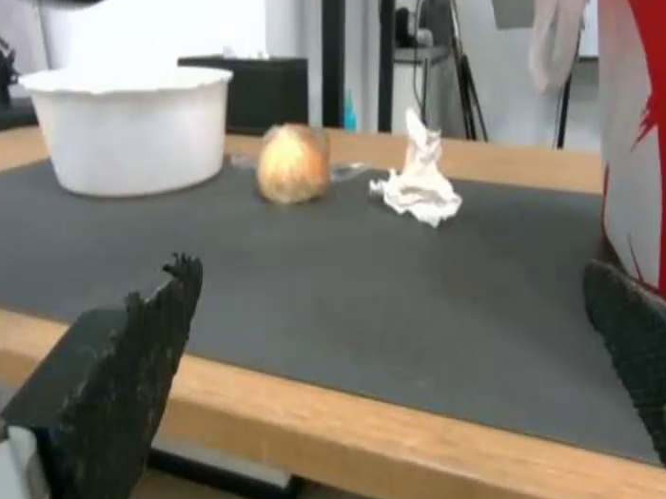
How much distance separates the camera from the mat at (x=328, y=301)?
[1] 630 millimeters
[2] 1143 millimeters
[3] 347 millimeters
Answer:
3
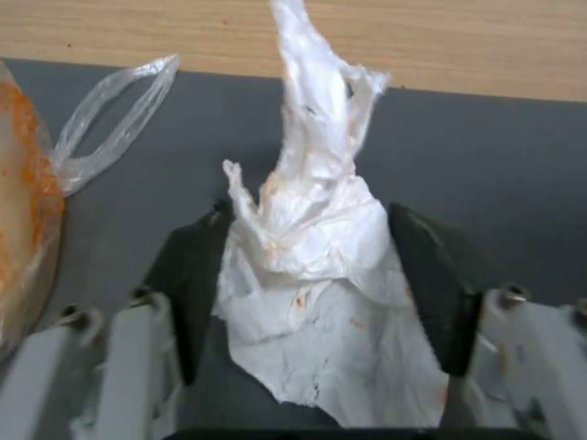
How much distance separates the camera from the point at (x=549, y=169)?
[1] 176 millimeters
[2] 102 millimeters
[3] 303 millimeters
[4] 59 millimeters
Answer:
1
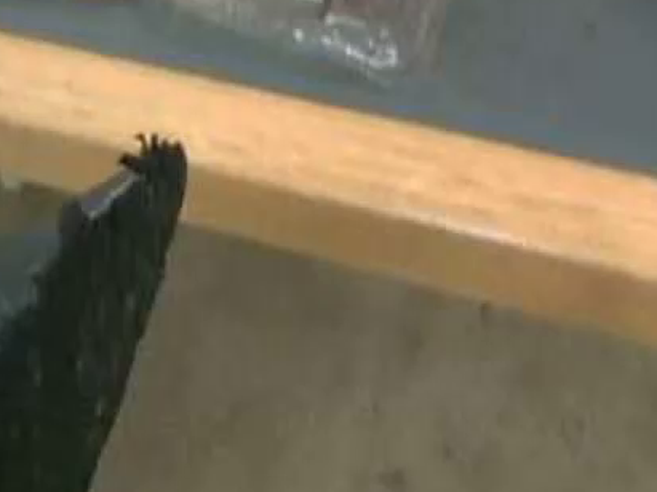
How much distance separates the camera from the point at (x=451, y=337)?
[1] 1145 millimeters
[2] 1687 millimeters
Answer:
1
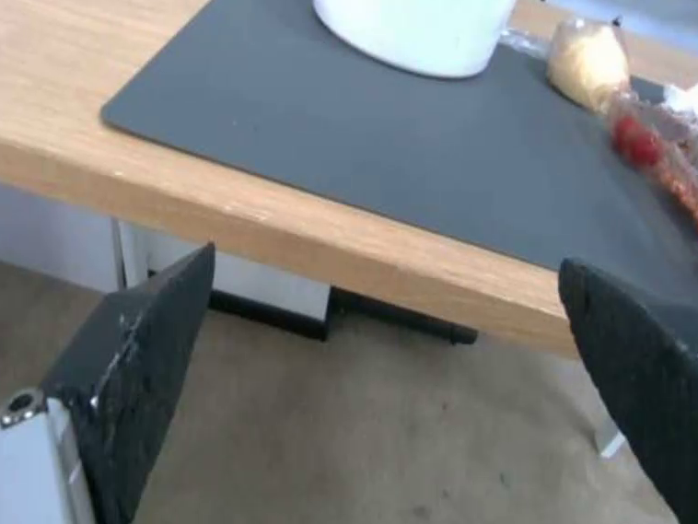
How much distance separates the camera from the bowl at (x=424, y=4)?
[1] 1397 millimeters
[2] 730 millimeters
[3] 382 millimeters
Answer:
3
